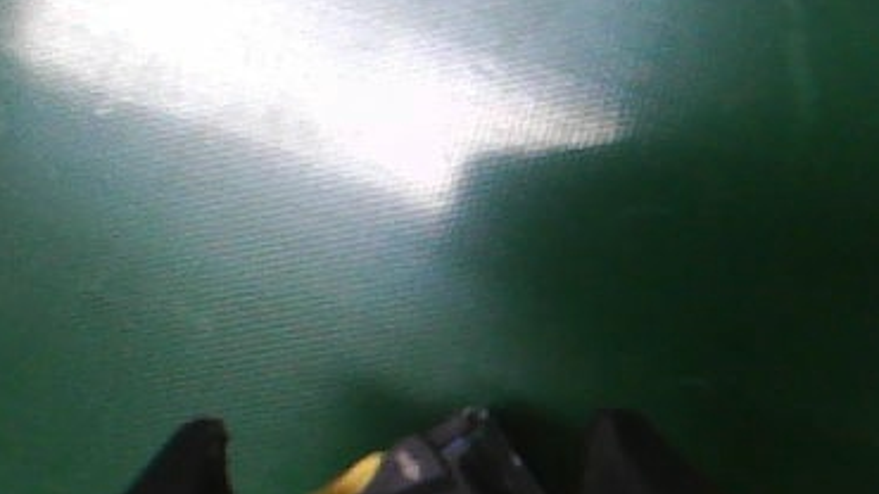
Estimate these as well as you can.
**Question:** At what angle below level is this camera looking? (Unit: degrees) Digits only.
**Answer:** 83

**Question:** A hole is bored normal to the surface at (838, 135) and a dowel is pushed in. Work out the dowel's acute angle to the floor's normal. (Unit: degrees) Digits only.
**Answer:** 3

